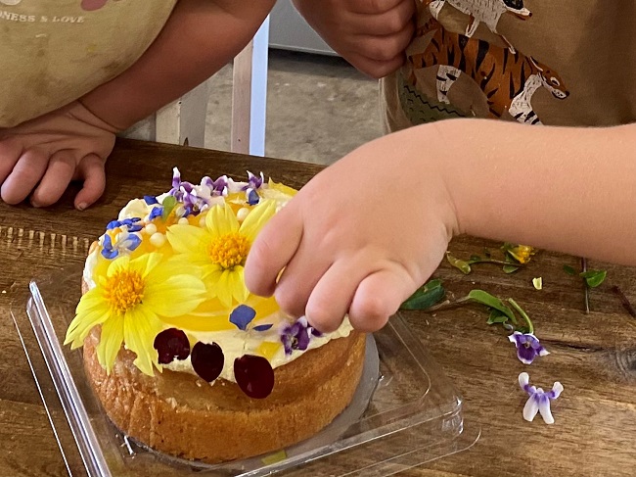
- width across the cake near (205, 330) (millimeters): 170
